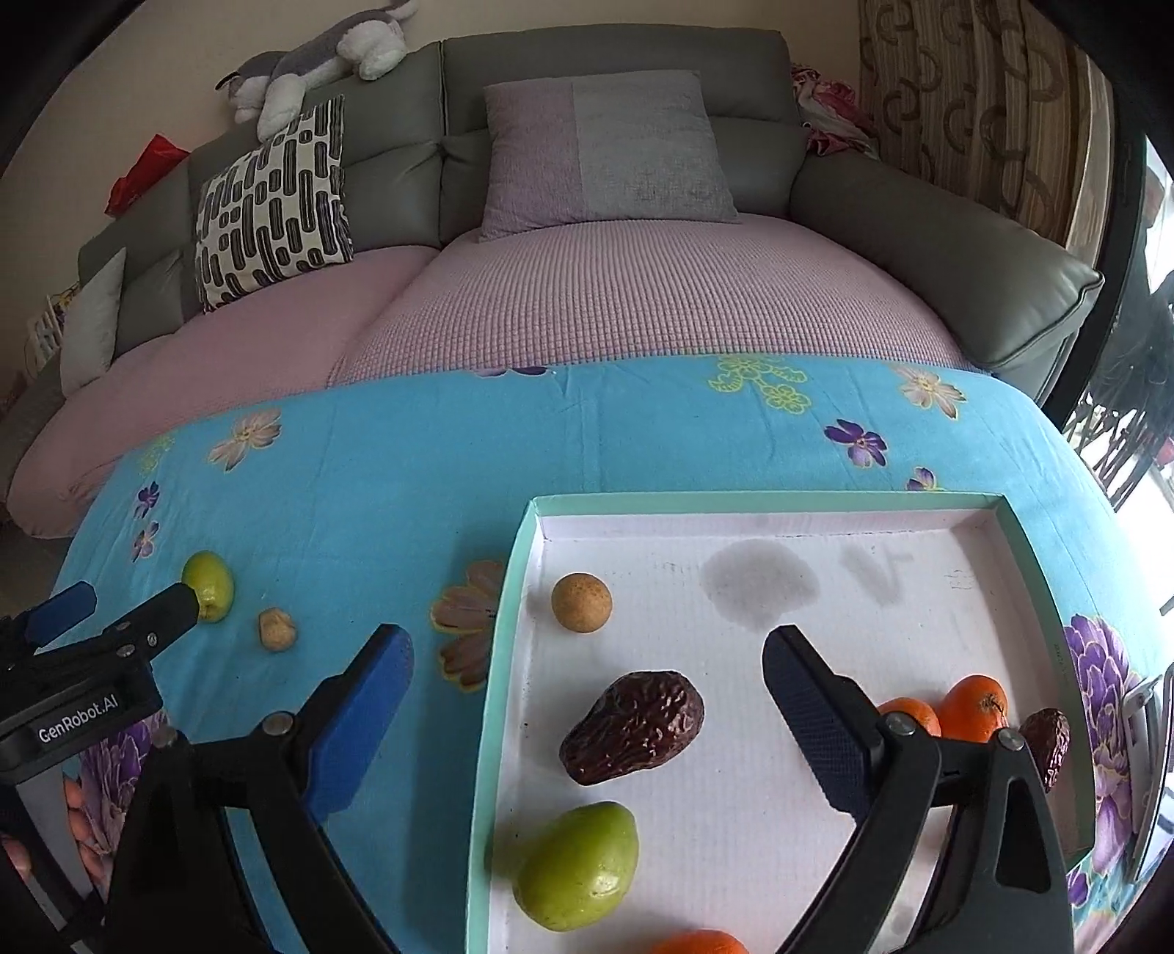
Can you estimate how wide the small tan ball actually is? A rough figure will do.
About 3 centimetres
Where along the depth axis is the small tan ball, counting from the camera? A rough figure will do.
About 19 centimetres
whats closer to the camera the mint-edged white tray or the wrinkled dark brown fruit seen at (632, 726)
The wrinkled dark brown fruit
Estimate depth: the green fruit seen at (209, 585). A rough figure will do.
About 20 centimetres
